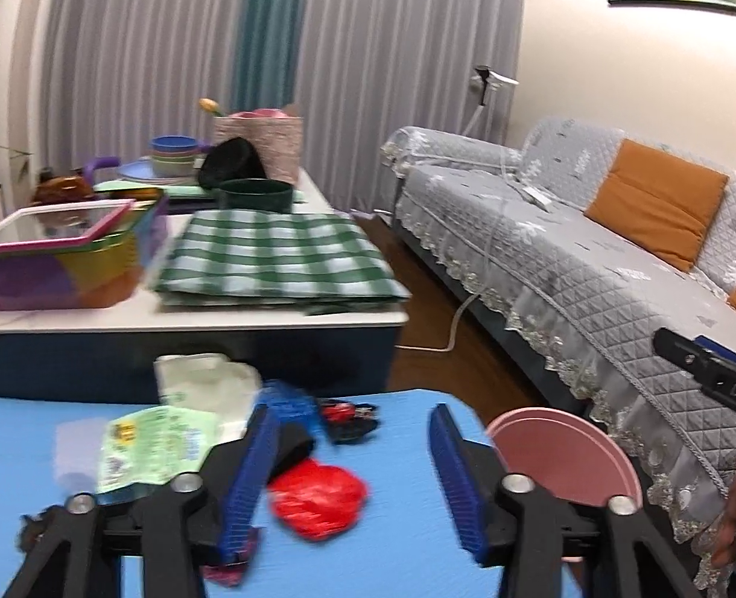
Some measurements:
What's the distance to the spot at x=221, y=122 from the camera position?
about 0.74 m
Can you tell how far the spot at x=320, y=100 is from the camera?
about 1.90 m
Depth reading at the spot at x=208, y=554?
about 0.06 m
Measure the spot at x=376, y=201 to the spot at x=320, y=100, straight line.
about 0.73 m
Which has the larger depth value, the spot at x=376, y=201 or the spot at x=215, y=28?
the spot at x=376, y=201
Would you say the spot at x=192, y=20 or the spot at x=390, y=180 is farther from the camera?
the spot at x=390, y=180
